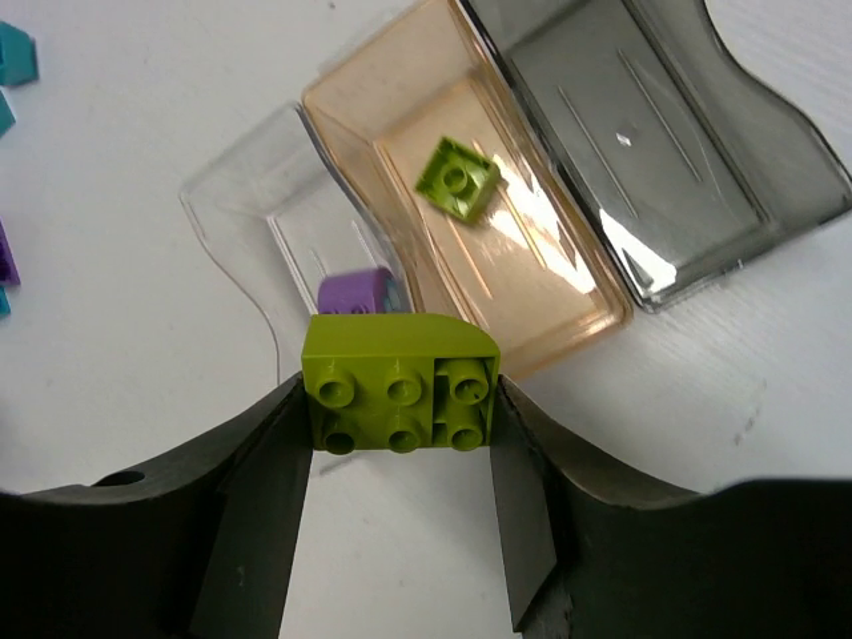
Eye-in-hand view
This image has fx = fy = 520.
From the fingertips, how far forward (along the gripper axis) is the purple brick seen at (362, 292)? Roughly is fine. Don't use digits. nine centimetres
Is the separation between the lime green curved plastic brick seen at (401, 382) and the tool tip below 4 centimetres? yep
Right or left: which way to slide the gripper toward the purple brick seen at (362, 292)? left
